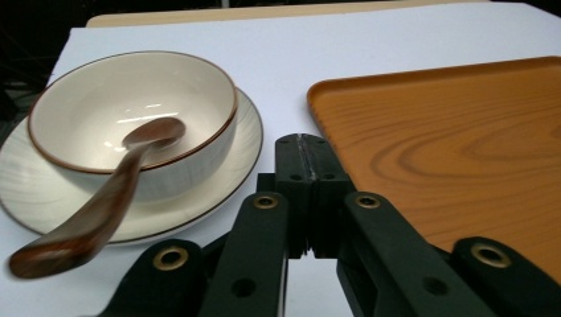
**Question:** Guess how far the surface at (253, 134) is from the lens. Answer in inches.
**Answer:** 9.0 in

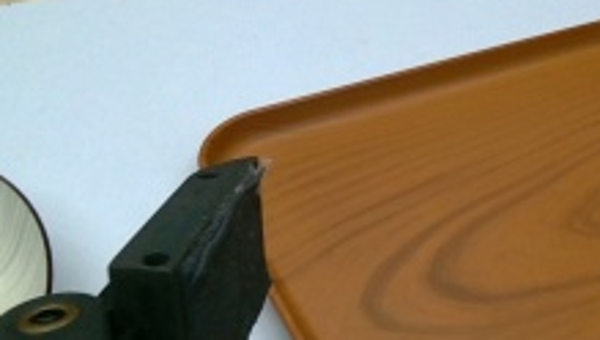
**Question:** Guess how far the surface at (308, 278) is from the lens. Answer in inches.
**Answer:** 8.4 in

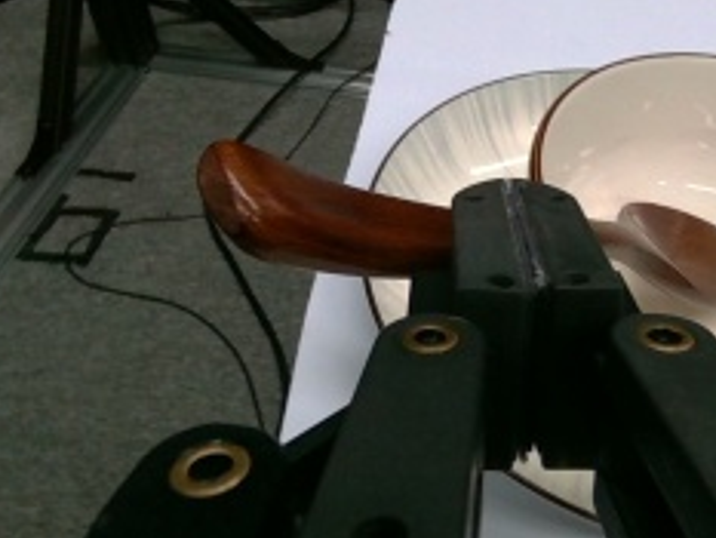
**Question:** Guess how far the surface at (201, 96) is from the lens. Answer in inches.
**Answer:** 53.6 in

